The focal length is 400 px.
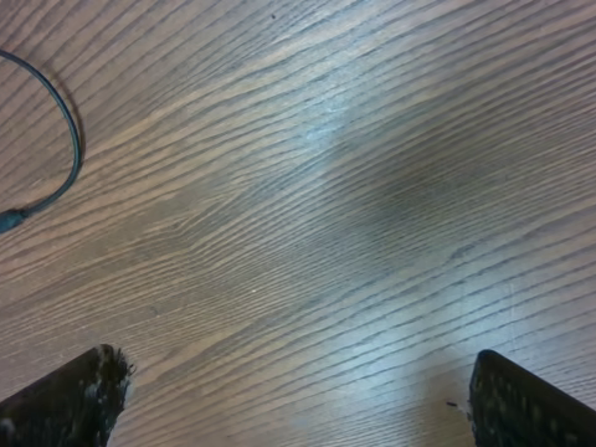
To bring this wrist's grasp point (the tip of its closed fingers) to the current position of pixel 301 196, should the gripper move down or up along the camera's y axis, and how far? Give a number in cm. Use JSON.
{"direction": "up", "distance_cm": 5.2}

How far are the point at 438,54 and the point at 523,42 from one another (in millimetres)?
44

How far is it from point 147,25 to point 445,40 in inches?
7.10

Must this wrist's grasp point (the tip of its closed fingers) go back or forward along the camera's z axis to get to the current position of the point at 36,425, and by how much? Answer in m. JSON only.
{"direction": "back", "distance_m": 0.031}

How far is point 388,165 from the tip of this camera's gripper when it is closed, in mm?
179

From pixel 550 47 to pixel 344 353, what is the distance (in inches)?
9.16

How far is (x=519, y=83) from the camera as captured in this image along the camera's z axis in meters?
0.222

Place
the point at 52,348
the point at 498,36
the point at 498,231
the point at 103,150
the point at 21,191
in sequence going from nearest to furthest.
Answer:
the point at 498,36 < the point at 498,231 < the point at 103,150 < the point at 21,191 < the point at 52,348

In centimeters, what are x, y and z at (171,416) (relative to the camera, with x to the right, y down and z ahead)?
(-11.0, 16.9, 35.2)

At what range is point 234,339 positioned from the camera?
313mm

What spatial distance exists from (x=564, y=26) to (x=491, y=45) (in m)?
0.037

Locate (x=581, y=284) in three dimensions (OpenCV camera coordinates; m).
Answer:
(0.179, 0.039, 0.249)

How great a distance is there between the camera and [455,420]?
298mm

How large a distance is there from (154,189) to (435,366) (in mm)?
237

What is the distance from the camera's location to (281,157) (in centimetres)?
26.1

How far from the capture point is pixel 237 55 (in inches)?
9.71

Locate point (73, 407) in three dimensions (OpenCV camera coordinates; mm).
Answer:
(-41, 34, 74)

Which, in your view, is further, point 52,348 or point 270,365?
point 52,348

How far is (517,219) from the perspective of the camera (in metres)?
0.245

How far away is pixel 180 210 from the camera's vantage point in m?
0.287

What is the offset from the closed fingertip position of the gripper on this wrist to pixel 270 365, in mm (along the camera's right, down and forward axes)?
(-23, 77, 220)

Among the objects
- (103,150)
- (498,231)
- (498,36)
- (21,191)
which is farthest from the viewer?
(21,191)

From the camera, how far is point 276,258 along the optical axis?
284 mm

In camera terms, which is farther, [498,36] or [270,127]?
[270,127]

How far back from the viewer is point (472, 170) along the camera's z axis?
24.1 centimetres

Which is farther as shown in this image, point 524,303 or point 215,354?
point 215,354

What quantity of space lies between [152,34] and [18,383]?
13.39 inches
